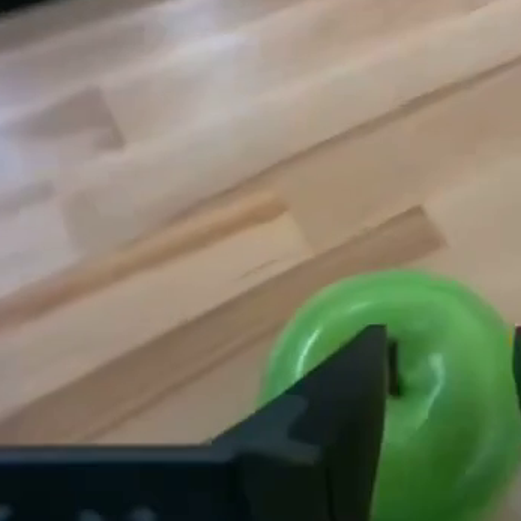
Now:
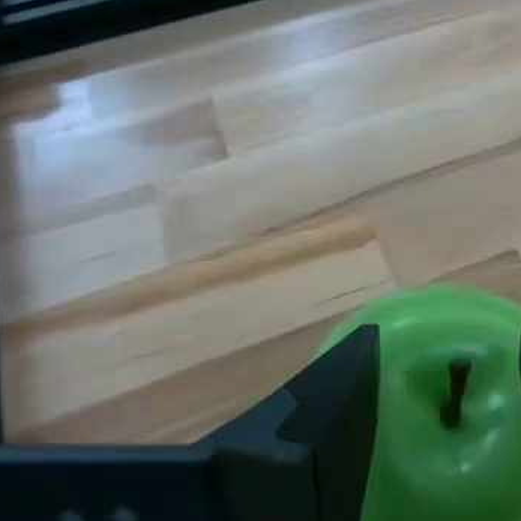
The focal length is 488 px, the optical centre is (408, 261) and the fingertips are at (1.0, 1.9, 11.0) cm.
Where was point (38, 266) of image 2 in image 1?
out of view
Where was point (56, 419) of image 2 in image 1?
out of view
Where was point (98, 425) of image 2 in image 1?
[25, 428]
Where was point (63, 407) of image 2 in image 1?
out of view
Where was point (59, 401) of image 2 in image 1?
out of view
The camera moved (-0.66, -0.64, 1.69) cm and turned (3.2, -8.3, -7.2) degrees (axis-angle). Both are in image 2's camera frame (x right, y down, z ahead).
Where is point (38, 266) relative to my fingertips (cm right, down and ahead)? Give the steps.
Match in image 1: out of view, so can't triangulate
Depth ≈ 22.1 cm
Right of the camera ≈ -17.0 cm
Down from the camera ≈ 0.2 cm
From the fingertips = (right, down, depth) - fingertips = (-17.0, 0.2, 22.1) - (1.0, 1.9, 11.0) = (-18.0, -1.7, 11.1) cm
Between the fingers? no
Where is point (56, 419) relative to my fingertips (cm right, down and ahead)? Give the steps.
Match in image 1: out of view, so can't triangulate
Depth ≈ 19.4 cm
Right of the camera ≈ -14.2 cm
Down from the camera ≈ 6.4 cm
From the fingertips = (right, down, depth) - fingertips = (-14.2, 6.4, 19.4) - (1.0, 1.9, 11.0) = (-15.2, 4.5, 8.4) cm
Between the fingers? no
